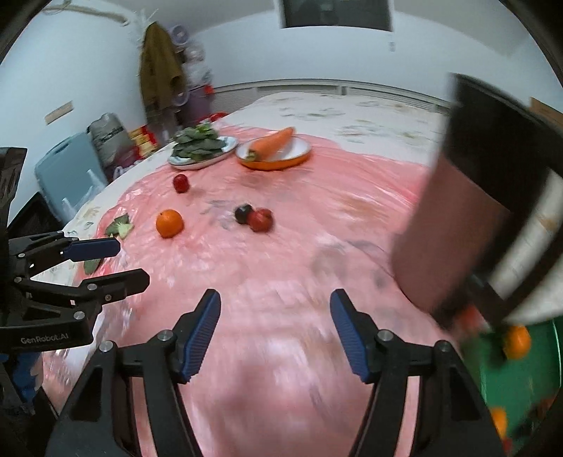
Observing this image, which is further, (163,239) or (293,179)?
(293,179)

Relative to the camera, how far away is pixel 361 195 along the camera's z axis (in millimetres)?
330

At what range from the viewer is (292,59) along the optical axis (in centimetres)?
139.9

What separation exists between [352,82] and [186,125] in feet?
5.23

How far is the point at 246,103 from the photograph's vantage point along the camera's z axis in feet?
6.05

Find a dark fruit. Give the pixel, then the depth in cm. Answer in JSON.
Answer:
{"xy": [243, 212], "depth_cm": 30.4}

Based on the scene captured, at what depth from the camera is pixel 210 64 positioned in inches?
63.21

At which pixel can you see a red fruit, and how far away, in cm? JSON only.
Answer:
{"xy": [180, 182], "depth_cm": 37.6}

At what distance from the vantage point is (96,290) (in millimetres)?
98

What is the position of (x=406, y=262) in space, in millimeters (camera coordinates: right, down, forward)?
(148, 30, 210)

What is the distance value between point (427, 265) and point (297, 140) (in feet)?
1.42

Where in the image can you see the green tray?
(521,383)

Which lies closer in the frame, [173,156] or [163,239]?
[163,239]

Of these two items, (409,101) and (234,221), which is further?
(409,101)

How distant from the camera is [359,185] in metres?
0.35

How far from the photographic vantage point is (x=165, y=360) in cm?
5.7

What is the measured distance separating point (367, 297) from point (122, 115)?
2.02 metres

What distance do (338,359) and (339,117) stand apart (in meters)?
0.80

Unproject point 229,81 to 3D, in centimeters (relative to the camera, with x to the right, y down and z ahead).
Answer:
(-45.9, -153.1, 171.4)

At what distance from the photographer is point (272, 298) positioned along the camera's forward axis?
0.21 meters
